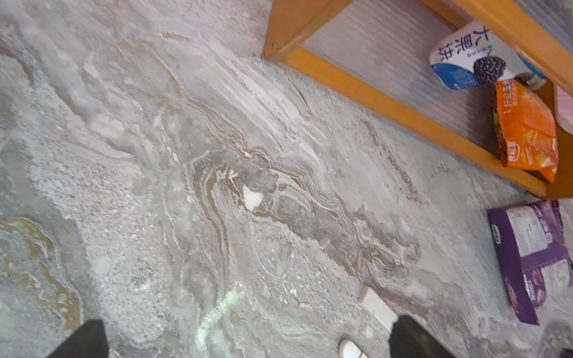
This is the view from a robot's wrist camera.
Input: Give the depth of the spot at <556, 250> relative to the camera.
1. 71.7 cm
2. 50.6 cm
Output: 2
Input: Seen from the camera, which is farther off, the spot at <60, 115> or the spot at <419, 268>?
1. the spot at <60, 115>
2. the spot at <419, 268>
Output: 2
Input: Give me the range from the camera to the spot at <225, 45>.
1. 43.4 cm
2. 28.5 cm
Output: 2
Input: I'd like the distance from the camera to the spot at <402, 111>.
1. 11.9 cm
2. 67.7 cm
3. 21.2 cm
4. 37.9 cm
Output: 4
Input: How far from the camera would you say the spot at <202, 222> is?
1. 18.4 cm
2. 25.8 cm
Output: 2
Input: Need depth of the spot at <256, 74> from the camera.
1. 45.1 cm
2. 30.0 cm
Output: 2
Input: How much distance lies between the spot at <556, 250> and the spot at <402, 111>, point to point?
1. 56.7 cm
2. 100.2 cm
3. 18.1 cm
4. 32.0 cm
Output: 4
